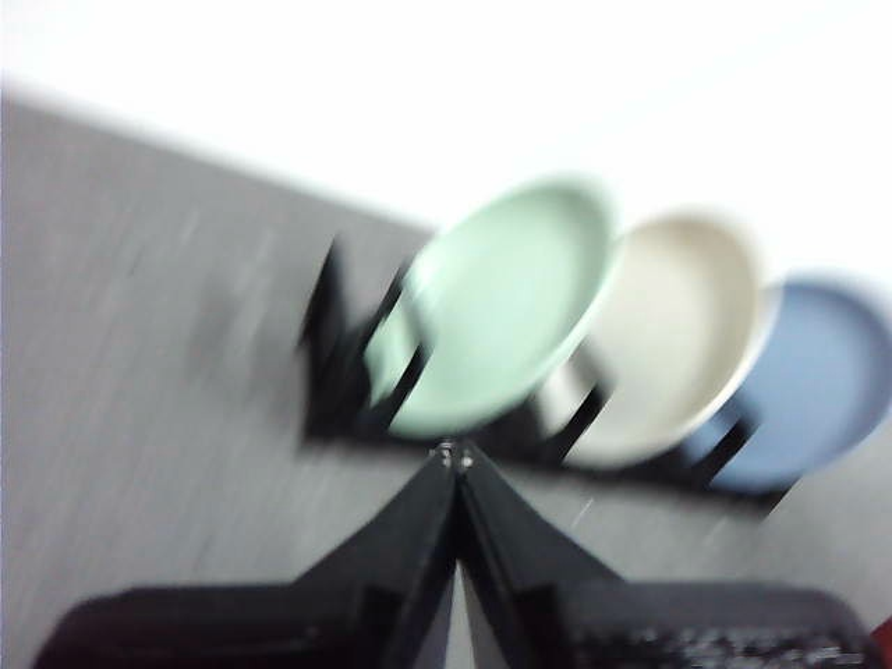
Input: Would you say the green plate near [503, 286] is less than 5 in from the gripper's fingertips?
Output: No
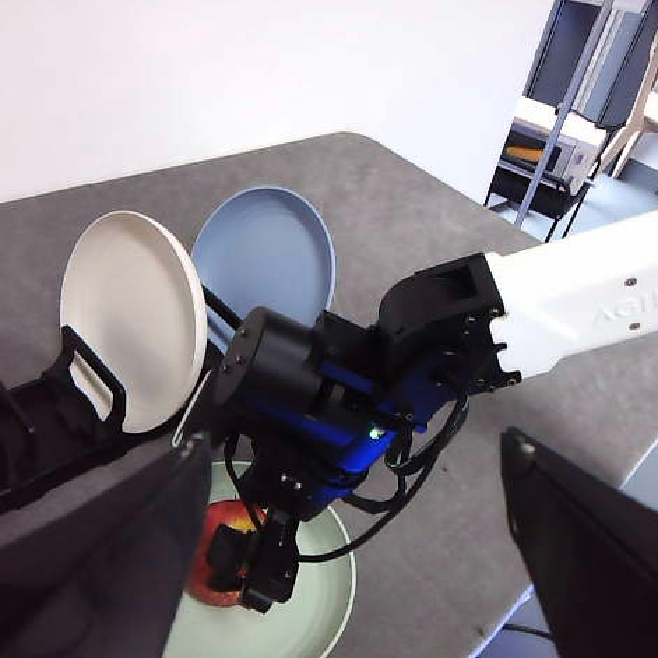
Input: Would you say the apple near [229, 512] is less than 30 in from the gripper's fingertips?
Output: Yes
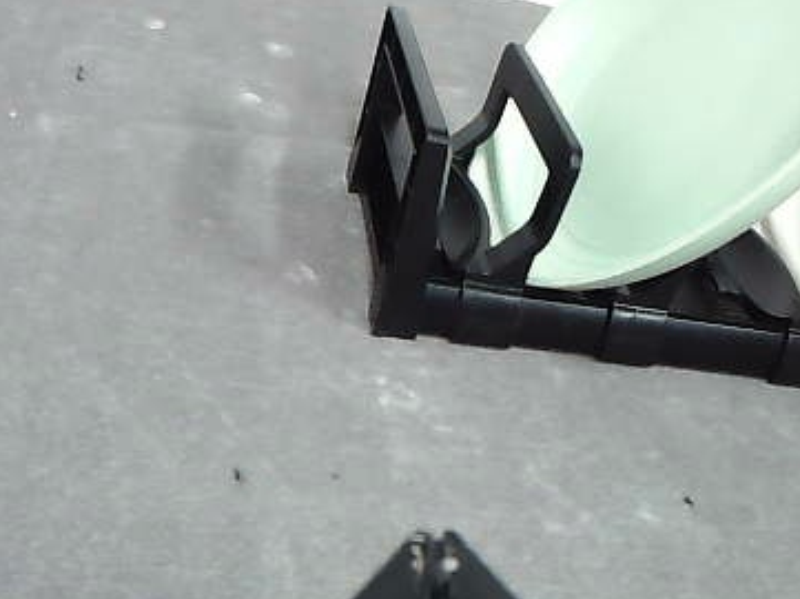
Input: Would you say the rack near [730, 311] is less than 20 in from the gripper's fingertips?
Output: Yes
